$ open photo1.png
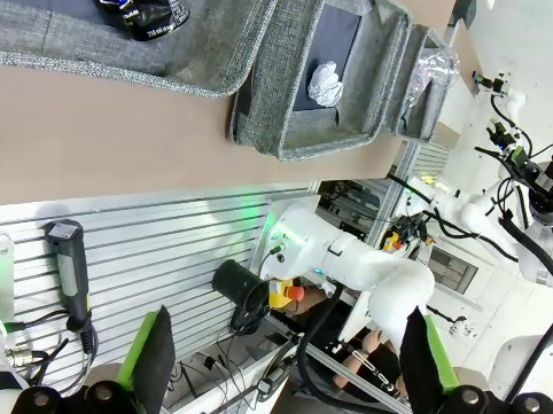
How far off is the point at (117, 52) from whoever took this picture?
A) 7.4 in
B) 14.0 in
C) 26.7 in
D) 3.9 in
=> B)
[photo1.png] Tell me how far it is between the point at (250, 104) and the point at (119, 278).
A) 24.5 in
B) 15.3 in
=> B)
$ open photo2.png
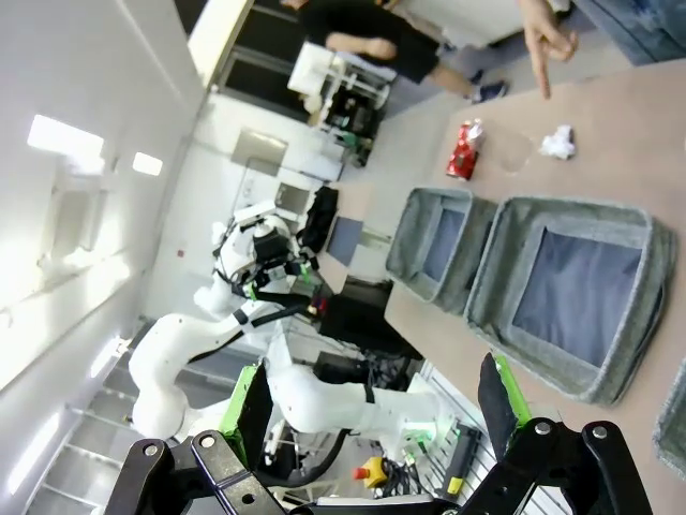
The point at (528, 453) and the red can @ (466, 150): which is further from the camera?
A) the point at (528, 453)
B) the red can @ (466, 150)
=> B)
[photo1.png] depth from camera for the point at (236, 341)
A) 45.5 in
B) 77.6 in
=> A)
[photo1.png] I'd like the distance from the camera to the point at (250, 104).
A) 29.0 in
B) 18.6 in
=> B)
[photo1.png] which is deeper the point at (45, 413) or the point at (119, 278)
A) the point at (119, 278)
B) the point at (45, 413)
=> A)
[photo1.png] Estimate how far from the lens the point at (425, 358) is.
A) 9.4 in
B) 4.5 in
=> B)
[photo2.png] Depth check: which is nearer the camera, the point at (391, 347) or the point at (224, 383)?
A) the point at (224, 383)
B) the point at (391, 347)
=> B)
